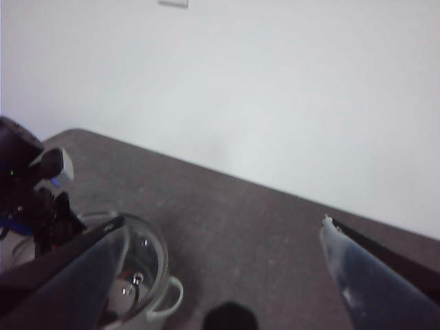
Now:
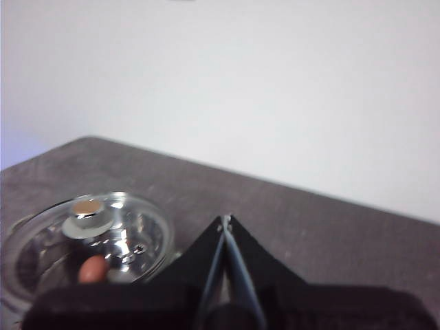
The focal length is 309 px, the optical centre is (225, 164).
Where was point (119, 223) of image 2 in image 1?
hidden
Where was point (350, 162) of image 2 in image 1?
[333, 171]
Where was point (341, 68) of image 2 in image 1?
[330, 85]
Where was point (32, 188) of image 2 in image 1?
hidden
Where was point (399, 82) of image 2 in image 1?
[385, 102]
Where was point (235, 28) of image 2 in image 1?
[228, 36]
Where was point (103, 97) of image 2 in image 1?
[90, 91]
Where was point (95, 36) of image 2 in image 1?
[82, 30]
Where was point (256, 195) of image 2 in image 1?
[243, 199]
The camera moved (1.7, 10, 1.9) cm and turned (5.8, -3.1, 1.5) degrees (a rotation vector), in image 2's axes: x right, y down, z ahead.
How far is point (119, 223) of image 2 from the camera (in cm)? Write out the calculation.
Same point in image 1: hidden, so can't triangulate
Depth ~ 54.6 cm
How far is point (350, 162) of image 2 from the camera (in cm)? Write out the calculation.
Same point in image 1: (333, 171)
Lens distortion: small
Corrected for the turn = (333, 171) rotated by (-5.8, 3.1, -1.5) degrees = (354, 200)
Disparity in y = 200 - 162 = 38 px
Pixels from centre = 200 - 164 = 36 px
Depth = (focal length * move down - pixels from centre * move ahead) / disparity = (309 * 10 - 36 * 1.9) / 38 = (3090 - 68.4) / 38 = 3021.6 / 38 = 79.5 cm
